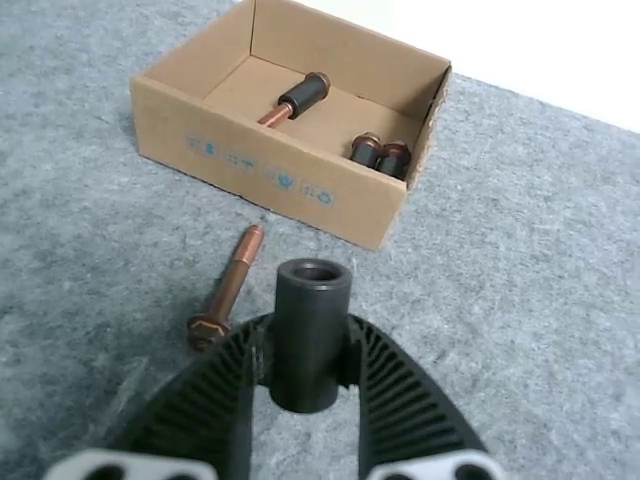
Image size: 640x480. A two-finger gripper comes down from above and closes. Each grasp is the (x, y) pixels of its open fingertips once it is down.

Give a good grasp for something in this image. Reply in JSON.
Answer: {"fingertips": [[201, 273], [266, 291]]}

